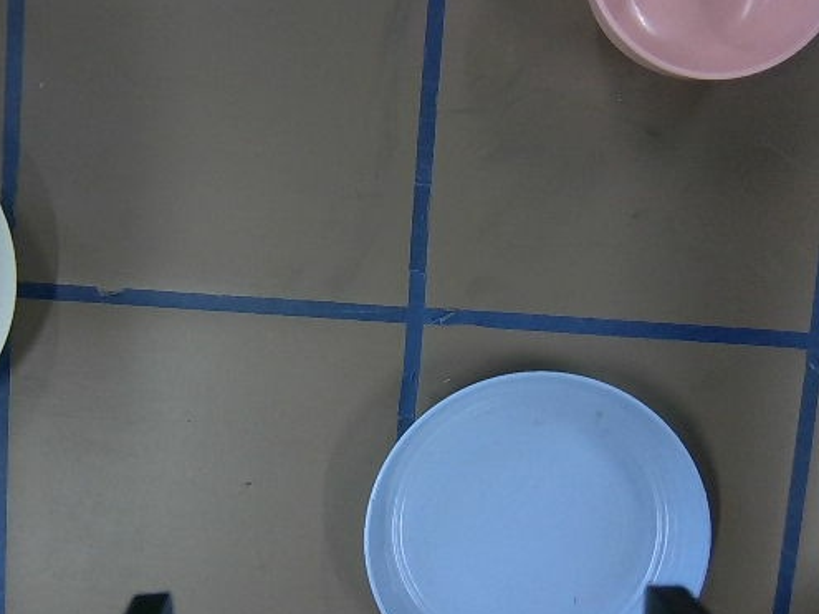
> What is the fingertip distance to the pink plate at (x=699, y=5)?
Estimated at 411 millimeters.
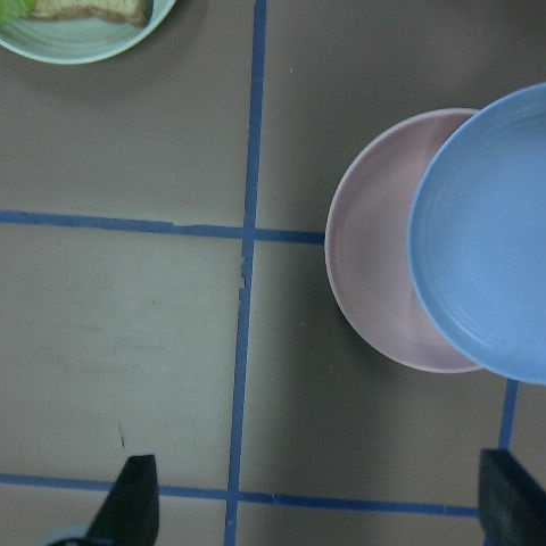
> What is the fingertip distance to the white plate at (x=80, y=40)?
Estimated at 390 millimeters.
